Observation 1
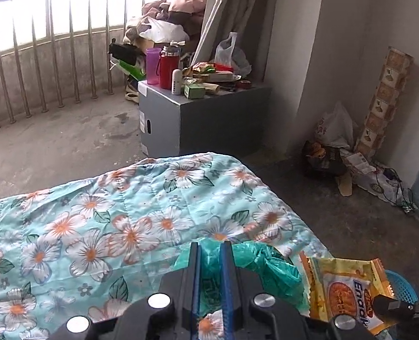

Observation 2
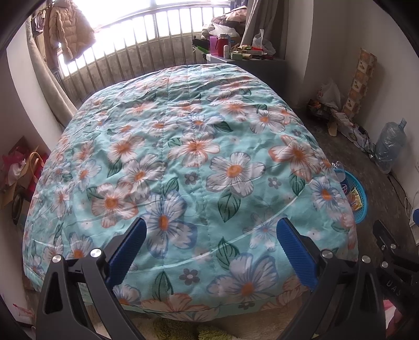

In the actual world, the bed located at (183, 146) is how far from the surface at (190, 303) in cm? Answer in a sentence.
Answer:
My estimate is 19.8 cm.
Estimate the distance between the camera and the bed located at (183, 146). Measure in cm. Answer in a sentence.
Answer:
It's 22.5 cm away.
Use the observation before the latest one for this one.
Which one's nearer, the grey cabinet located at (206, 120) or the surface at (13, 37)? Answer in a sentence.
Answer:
The nearer one is the grey cabinet located at (206, 120).
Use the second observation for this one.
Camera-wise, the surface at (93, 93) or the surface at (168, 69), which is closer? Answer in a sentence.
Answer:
The surface at (168, 69) sits closer.
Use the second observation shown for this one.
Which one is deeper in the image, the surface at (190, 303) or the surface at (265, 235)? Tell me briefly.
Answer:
Looks like the surface at (265, 235).
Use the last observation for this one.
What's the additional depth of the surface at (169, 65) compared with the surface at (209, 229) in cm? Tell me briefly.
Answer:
168.5 cm.
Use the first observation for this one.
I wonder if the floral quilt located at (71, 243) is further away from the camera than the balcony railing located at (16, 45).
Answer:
No.
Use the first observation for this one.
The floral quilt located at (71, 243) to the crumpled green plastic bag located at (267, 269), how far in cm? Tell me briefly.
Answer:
About 29.2 cm apart.
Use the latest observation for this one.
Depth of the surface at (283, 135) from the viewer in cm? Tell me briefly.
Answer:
About 21.7 cm from the camera.
